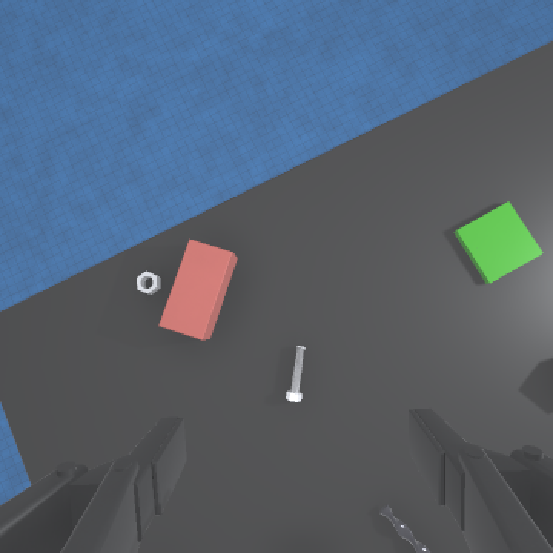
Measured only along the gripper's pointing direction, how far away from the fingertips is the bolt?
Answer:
21.2 cm.
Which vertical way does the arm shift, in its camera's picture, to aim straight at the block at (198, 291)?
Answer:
Up.
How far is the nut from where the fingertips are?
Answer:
28.2 cm.
